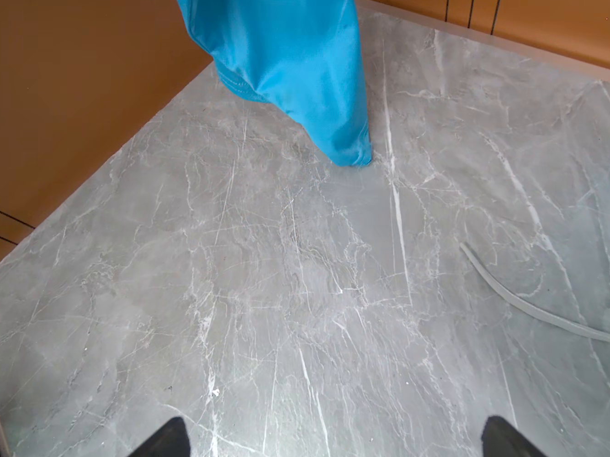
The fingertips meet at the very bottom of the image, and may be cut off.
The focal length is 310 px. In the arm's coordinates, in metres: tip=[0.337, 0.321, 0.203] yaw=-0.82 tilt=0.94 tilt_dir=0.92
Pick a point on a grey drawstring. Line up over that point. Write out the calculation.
Grey drawstring: pixel (547, 318)
Going straight down, the gripper lands at: (382, 421)
Offset right in the picture ≈ 0.145 m
Offset up in the picture ≈ 0.073 m
Picture right, in the arm's axes = (cos(yaw), sin(yaw)) = (cos(-0.82), sin(-0.82)) = (0.682, -0.731)
Picture up, in the arm's axes = (-sin(yaw), cos(yaw)) = (0.731, 0.682)
Move = offset right × picture right + offset up × picture up = 0.145 × (0.682, -0.731) + 0.073 × (0.731, 0.682) = (0.152, -0.056) m
New position = tip + move = (0.337, 0.321) + (0.152, -0.056) = (0.489, 0.265) m
Distance to move = √(0.152² + (-0.056)²) = 0.162 m
Lined up already (within 0.02 m)? 0.162 ≥ 0.02, so no
